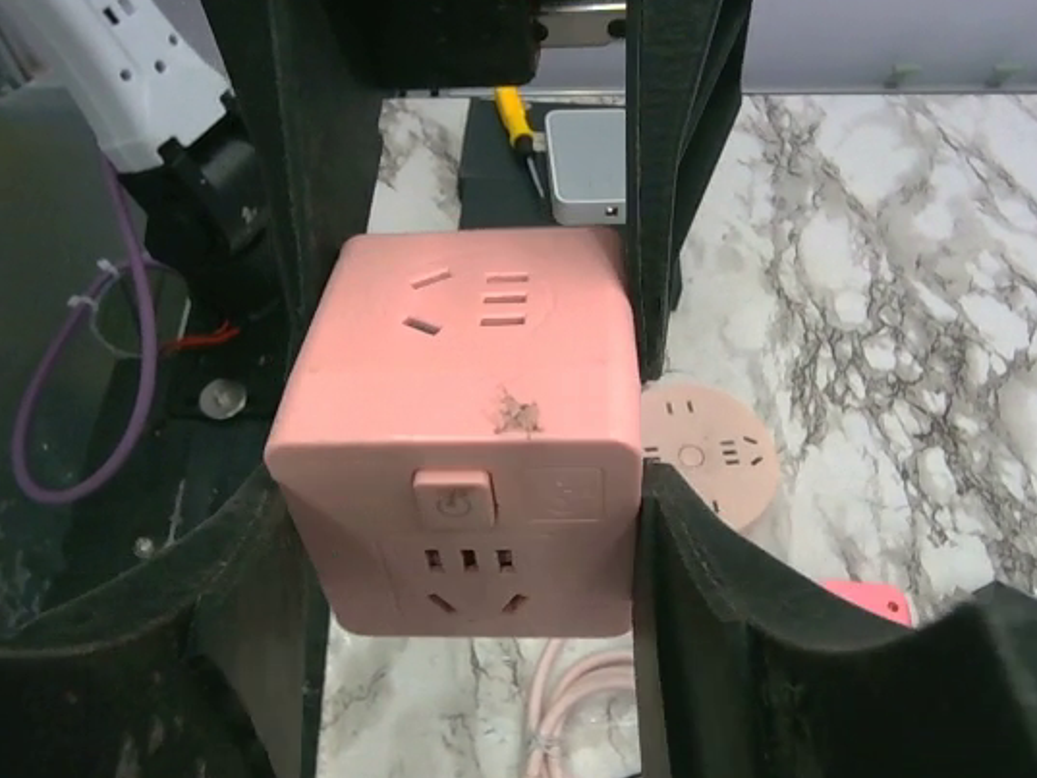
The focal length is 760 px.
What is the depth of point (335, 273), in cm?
14.7
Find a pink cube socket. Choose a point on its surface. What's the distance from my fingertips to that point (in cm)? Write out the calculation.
Where the fingertips would meet: at (493, 477), depth ≈ 14.9 cm
Pink cube socket: at (454, 448), depth ≈ 11.4 cm
Ahead = object depth - fingertip depth = 11.4 - 14.9 = -3.5 cm
Right of the fingertips ≈ -0.4 cm
Down from the fingertips ≈ -0.9 cm
Total distance = √(ahead² + right² + down²) = √((-3.5)² + (-0.4)² + (-0.9)²) = 3.6 cm
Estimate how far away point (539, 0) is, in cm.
17.3
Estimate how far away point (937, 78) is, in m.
0.74
